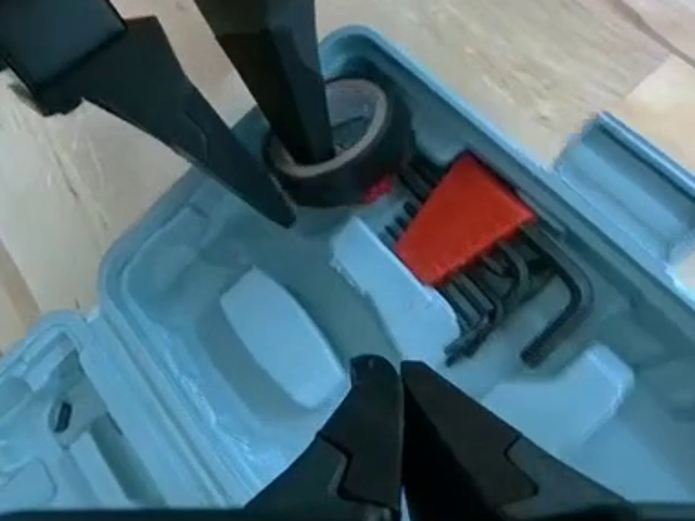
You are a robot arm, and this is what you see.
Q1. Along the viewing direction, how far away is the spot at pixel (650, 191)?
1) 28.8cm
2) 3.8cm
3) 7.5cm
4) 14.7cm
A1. 4

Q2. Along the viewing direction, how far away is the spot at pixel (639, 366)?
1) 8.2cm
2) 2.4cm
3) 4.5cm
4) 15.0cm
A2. 4

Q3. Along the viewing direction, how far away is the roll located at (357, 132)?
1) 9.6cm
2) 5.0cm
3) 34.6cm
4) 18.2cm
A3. 4

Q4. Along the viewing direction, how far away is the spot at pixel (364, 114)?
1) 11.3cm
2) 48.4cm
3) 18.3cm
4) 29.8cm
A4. 3

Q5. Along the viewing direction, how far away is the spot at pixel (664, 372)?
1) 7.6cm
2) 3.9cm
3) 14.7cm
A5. 3

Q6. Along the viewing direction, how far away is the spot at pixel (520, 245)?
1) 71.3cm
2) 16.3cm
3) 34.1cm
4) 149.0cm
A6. 2

